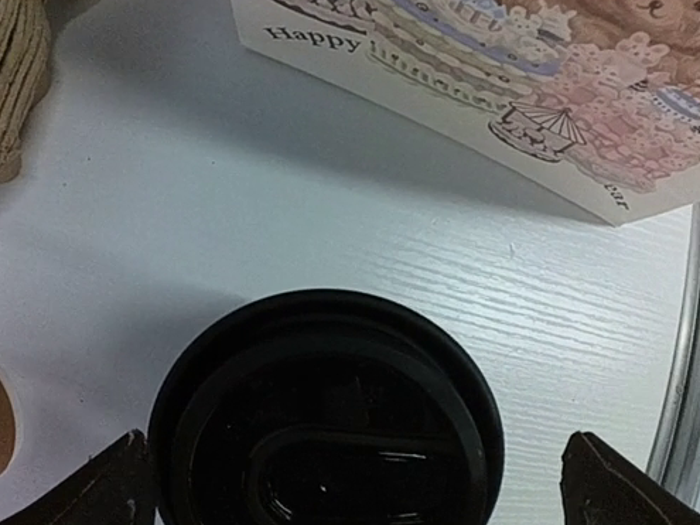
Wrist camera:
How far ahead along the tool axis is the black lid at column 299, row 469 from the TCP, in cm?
Approximately 0.9 centimeters.

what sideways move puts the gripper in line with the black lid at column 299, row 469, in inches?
Left by 0.6 inches.

